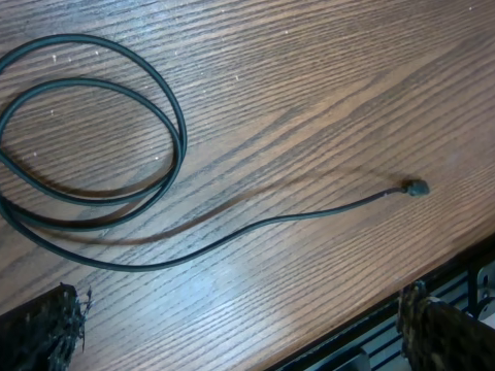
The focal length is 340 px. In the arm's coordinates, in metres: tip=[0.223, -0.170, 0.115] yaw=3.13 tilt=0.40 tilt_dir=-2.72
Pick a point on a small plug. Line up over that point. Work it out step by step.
Small plug: pixel (415, 186)
Going straight down, the gripper lands at: (172, 186)
Error right in the picture ≈ 0.198 m
Error up in the picture ≈ -0.019 m
Picture right, in the arm's axes = (cos(yaw), sin(yaw)) = (cos(3.13), sin(3.13)) = (-1.000, 0.012)
Picture up, in the arm's axes = (-sin(yaw), cos(yaw)) = (-0.012, -1.000)
Move = error right × picture right + error up × picture up = 0.198 × (-1.000, 0.012) + (-0.019) × (-0.012, -1.000) = (-0.198, 0.021) m
New position = tip + move = (0.223, -0.170) + (-0.198, 0.021) = (0.025, -0.149) m
Length of the move = √((-0.198)² + 0.021²) = 0.199 m
Already lined up (within 0.02 m)? 0.199 ≥ 0.02, so no
